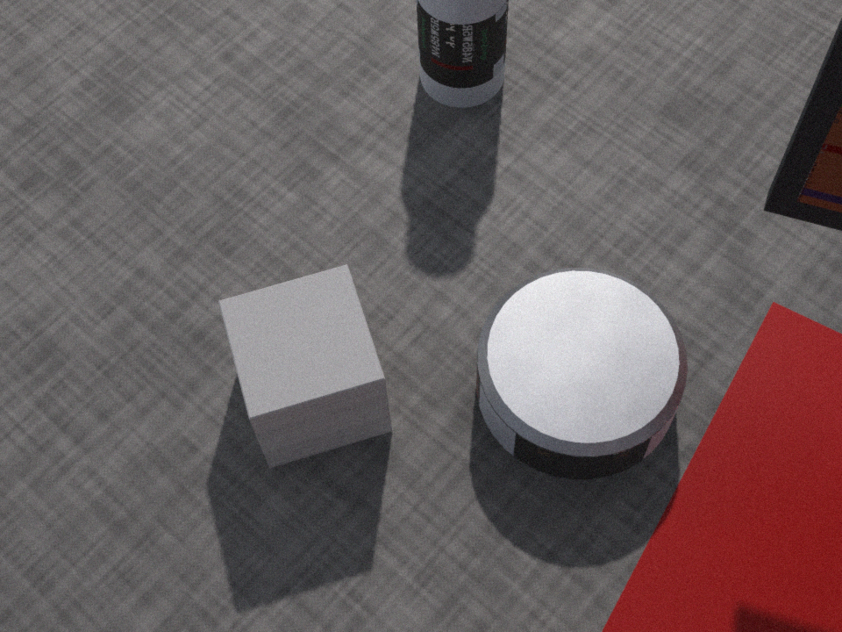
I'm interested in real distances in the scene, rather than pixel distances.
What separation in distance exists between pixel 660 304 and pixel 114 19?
1.062 feet

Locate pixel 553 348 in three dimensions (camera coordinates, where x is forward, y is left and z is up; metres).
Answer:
(0.465, -0.054, -0.013)

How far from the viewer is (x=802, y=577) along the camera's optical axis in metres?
0.453

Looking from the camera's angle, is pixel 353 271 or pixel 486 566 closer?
pixel 486 566

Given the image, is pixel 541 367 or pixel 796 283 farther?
pixel 796 283

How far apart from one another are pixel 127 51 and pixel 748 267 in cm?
32.7

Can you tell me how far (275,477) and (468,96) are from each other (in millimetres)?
209

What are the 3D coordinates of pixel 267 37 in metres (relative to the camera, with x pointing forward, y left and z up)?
(0.591, 0.079, 0.143)

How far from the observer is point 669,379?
457mm

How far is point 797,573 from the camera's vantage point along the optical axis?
17.87 inches

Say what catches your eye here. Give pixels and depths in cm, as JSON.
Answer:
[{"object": "block", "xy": [307, 365], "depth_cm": 44.4}]

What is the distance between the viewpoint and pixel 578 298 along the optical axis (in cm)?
47.5

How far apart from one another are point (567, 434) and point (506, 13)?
20.3 cm

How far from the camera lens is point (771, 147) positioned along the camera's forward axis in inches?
21.64

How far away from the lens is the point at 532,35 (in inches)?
23.09

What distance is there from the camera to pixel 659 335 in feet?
1.529

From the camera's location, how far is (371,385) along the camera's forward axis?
442 millimetres

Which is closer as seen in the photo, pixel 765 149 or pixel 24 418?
pixel 24 418
